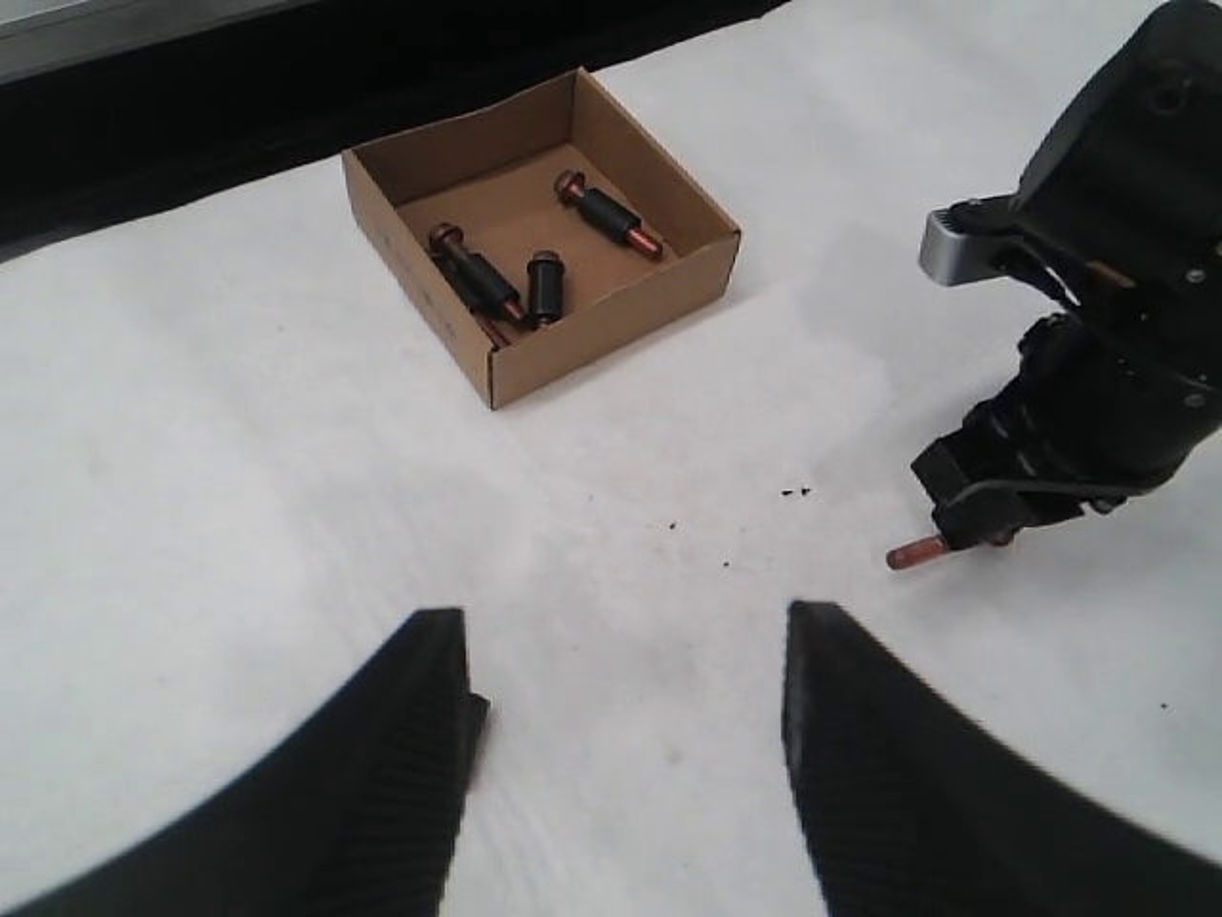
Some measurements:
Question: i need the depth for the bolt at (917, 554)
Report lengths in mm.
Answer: Maybe 416 mm.

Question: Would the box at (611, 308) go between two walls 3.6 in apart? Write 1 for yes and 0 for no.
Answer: 0

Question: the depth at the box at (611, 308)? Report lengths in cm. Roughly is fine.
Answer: I'd estimate 45 cm.

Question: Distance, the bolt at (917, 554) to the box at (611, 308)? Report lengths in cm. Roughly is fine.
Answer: Somewhere around 18 cm.

